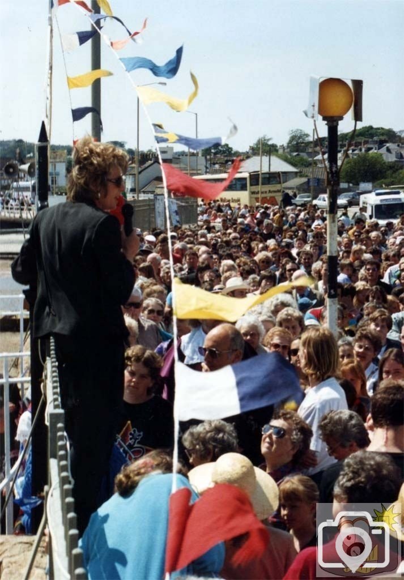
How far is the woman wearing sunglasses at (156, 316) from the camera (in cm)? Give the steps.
Edge pixels: (150, 297), (161, 341)
Physical size ≈ 37.4 cm
Apparent size = √((161 − 150)² + (341 − 297)²) = 45 px
Focal length ≈ 850 px
Depth = focal length × physical size / apparent size = 850 × 37.4 / 45 = 706.4 cm
